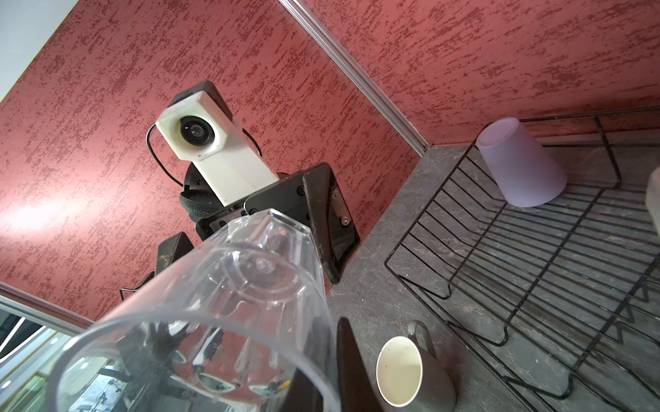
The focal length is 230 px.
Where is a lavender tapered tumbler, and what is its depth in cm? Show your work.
Pixel: (530, 178)
Endpoints: (487, 126), (547, 201)
Span in the image = √((547 − 487)² + (201 − 126)²) = 96 px
Actual span ≈ 14.7 cm
Depth = focal length × actual span / span in the image = 230 × 14.7 / 96 = 35.2 cm
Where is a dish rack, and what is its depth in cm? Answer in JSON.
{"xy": [539, 282], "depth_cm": 34.4}
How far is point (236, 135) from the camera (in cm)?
16.0
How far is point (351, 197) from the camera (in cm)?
81.2
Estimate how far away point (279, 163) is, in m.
0.73
